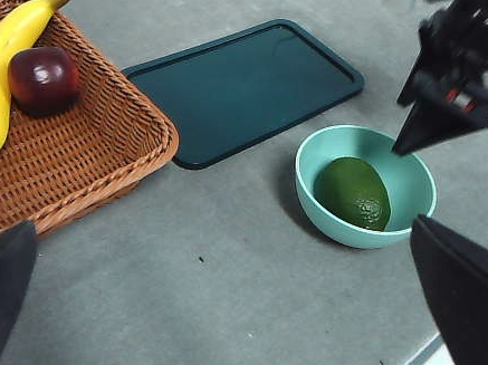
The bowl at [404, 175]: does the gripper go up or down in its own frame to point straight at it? You'd move down.
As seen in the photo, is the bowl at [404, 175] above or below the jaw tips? In the photo, the bowl at [404, 175] is above the jaw tips.
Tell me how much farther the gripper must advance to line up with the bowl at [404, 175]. Around 31.6 centimeters to go.
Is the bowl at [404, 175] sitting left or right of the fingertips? right
